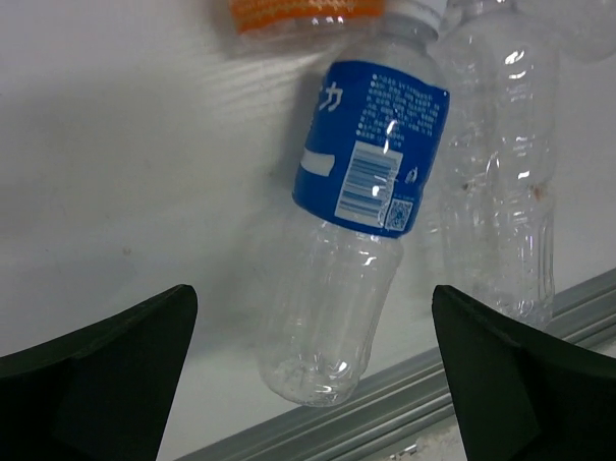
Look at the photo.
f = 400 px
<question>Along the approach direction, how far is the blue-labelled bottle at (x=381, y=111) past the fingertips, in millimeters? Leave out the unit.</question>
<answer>66</answer>
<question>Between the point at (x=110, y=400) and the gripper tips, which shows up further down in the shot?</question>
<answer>the point at (x=110, y=400)</answer>
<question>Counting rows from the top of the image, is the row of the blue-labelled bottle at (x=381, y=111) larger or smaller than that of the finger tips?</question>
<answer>smaller</answer>
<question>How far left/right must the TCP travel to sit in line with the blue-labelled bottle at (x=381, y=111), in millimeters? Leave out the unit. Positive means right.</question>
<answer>28</answer>
